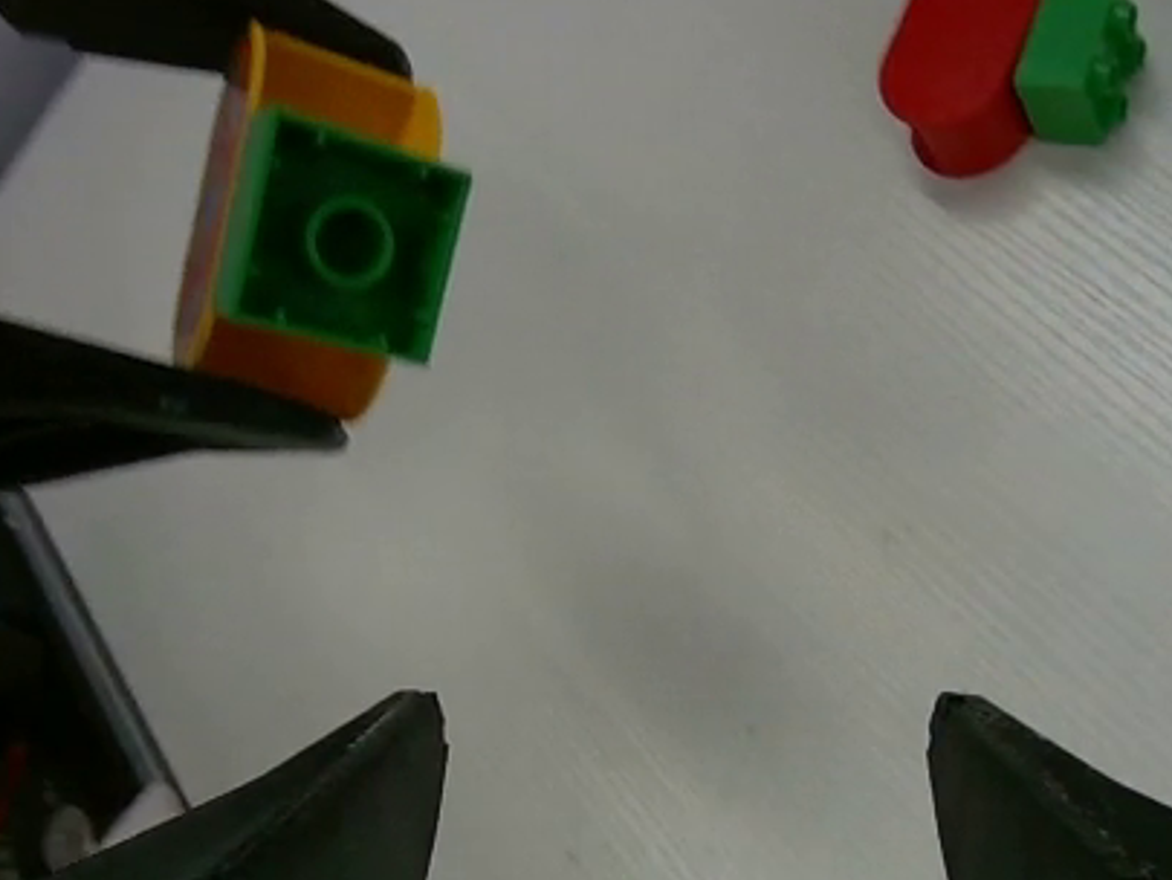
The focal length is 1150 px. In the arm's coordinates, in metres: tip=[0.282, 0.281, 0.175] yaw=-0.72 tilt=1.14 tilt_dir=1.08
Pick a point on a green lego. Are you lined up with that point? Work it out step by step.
Green lego: at (1080, 56)
Where the gripper would land if it went straight down: (987, 771)
Gap right in the image ≈ 0.042 m
Gap up in the image ≈ 0.181 m
Image right, in the arm's axes = (cos(yaw), sin(yaw)) = (cos(-0.72), sin(-0.72)) = (0.752, -0.659)
Image up, in the arm's axes = (-sin(yaw), cos(yaw)) = (0.659, 0.752)
Move = gap right × image right + gap up × image up = 0.042 × (0.752, -0.659) + 0.181 × (0.659, 0.752) = (0.151, 0.108) m
New position = tip + move = (0.282, 0.281) + (0.151, 0.108) = (0.433, 0.389) m
Distance to move = √(0.151² + 0.108²) = 0.186 m
Lined up (within 0.02 m)? 0.186 ≥ 0.02, so no
